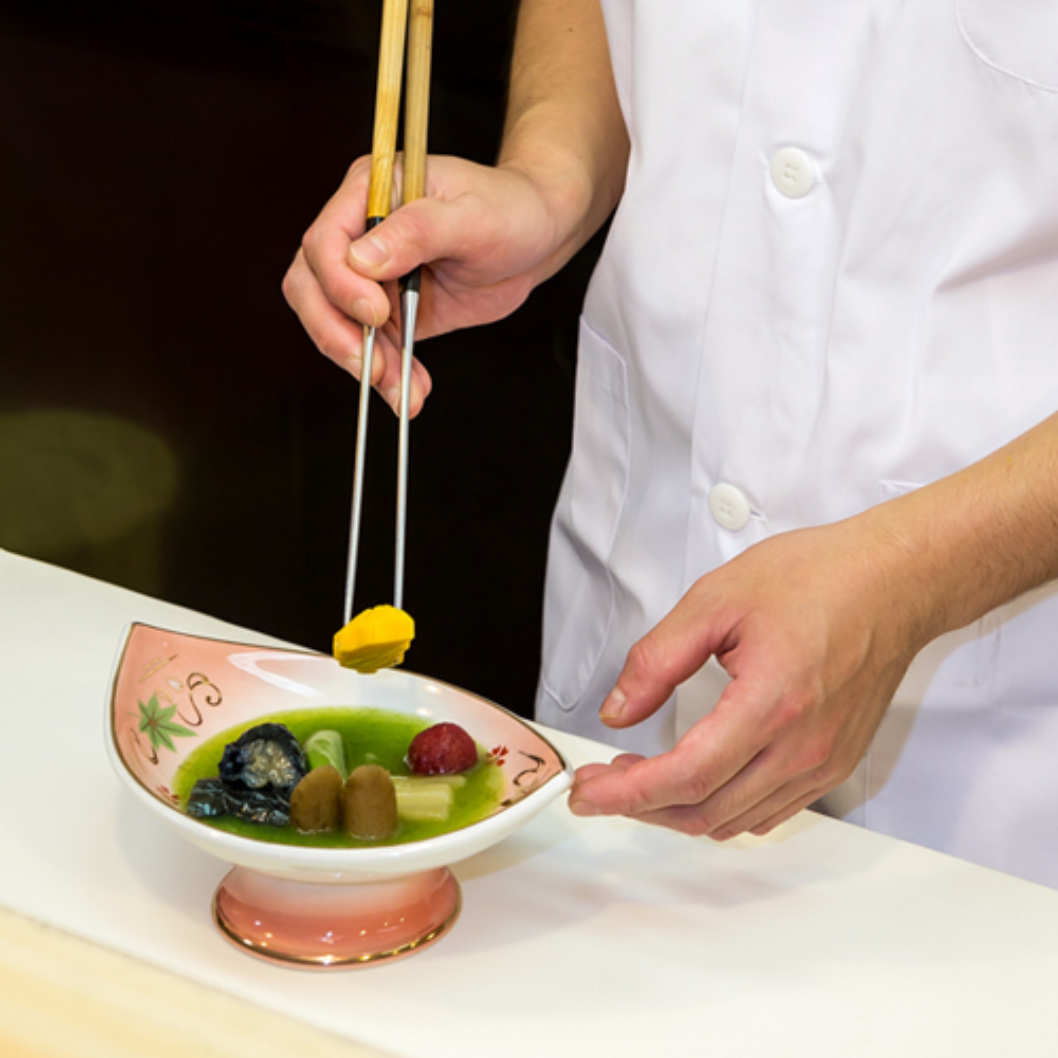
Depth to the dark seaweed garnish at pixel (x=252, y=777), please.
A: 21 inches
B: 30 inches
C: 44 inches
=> B
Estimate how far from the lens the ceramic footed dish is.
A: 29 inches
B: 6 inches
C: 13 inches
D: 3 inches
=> A
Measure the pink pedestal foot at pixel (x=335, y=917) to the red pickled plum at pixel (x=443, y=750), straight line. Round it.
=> 3 inches
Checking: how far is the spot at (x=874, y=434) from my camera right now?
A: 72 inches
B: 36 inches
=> B
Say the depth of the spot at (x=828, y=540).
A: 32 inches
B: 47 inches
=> A
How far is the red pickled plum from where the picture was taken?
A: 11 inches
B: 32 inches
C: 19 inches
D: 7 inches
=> B
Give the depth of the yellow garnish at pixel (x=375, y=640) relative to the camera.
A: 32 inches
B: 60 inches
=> A
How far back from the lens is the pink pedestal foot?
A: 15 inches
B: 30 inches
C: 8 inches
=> B
